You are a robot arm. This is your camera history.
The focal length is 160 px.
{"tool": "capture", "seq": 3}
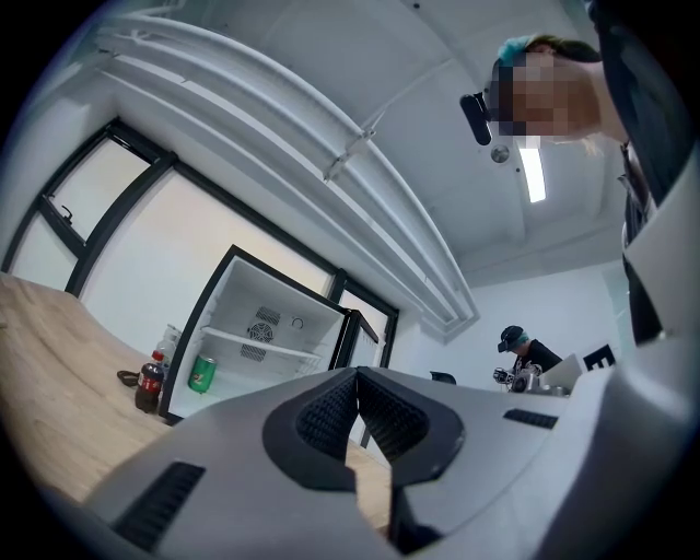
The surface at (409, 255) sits 1.36 meters from the camera.
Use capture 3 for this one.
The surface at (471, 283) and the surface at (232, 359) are 3.02 meters apart.
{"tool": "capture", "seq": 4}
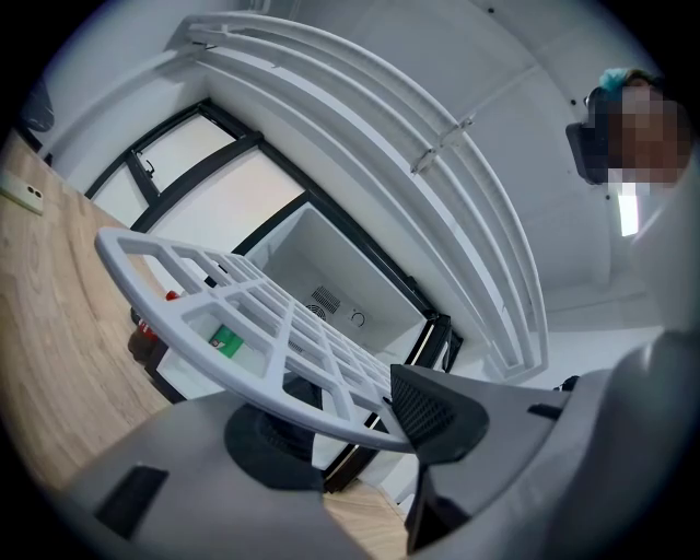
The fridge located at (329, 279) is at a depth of 0.50 meters.
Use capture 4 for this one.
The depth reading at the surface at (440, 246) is 1.10 meters.
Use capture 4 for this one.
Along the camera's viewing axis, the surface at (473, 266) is 1.06 meters out.
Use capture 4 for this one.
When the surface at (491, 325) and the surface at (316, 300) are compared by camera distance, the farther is the surface at (491, 325).
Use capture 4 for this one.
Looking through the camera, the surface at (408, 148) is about 0.72 meters away.
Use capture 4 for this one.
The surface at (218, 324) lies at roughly 0.31 meters from the camera.
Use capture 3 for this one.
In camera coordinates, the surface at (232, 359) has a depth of 0.45 meters.
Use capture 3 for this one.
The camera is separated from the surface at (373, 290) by 1.67 meters.
